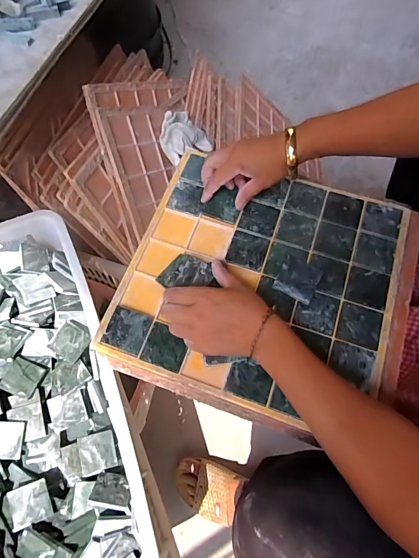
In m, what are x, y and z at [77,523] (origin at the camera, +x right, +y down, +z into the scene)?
(-0.167, 0.308, 0.446)

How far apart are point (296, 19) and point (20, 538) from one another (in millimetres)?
1486

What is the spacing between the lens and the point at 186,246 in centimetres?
47.9

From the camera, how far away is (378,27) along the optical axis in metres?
1.179

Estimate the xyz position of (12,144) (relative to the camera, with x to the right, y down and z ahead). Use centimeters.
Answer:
(-30.1, -20.5, 54.0)

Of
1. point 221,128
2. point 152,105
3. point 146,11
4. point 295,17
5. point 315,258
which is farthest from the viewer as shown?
point 295,17

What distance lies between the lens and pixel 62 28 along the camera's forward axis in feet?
1.612

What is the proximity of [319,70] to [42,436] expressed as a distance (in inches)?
45.93

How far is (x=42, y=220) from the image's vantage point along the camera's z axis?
0.584m

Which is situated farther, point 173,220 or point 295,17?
point 295,17

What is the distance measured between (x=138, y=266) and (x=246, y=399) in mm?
209

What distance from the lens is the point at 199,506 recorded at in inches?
24.76

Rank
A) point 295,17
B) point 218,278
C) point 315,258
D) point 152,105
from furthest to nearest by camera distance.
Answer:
point 295,17 → point 152,105 → point 315,258 → point 218,278

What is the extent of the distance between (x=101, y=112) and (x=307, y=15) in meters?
0.998

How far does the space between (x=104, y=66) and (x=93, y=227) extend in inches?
12.07

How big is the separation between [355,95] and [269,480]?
3.622 ft

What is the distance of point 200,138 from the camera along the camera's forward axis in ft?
2.231

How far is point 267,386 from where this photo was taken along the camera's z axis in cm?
40.8

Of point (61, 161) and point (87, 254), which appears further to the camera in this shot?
point (87, 254)

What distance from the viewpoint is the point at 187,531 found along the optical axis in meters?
0.620

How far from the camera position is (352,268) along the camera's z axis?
46.7 centimetres

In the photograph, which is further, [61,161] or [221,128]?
[221,128]

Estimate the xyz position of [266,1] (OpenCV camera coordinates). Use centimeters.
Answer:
(18.4, -93.2, 124.5)
